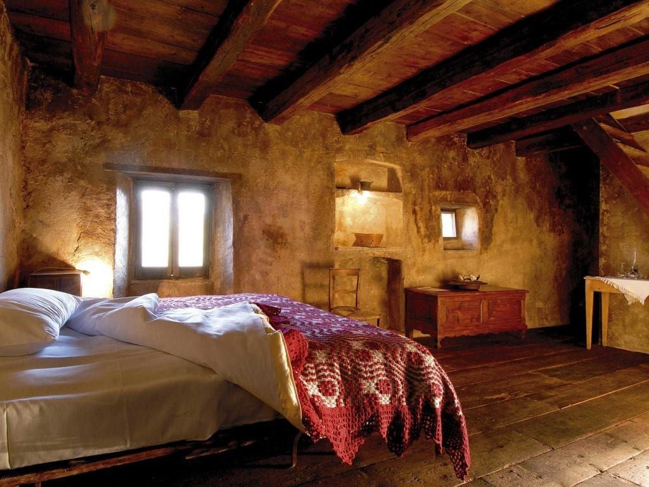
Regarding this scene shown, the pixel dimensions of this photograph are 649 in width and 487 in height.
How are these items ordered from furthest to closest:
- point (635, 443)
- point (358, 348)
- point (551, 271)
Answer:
1. point (551, 271)
2. point (635, 443)
3. point (358, 348)

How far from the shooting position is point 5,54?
2826 millimetres

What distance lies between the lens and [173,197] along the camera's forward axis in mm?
4398

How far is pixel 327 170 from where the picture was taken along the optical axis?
485 cm

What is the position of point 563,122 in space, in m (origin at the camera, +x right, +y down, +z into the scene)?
(2.69, -1.37, 4.69)

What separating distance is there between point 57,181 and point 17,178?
33 cm

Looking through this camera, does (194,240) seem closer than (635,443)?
No

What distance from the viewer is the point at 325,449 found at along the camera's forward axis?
2326mm

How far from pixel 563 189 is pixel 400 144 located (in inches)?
123

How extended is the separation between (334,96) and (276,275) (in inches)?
78.8

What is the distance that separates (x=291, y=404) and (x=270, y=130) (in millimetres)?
3547

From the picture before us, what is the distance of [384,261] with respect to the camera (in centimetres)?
540

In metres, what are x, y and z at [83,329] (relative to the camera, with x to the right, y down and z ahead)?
(-1.21, 0.43, 2.08)

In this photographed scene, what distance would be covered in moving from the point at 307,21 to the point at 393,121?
8.15 feet

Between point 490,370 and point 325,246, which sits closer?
point 490,370

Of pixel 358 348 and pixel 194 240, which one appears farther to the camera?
pixel 194 240

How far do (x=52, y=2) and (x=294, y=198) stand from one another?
104 inches

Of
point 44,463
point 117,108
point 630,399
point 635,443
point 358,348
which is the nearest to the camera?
point 44,463

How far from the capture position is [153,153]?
13.1ft

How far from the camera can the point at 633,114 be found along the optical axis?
4.89 meters

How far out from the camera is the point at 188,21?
9.50 feet

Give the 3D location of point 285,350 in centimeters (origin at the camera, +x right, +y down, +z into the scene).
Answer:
(-15, 41, 160)

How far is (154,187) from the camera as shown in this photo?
4328mm
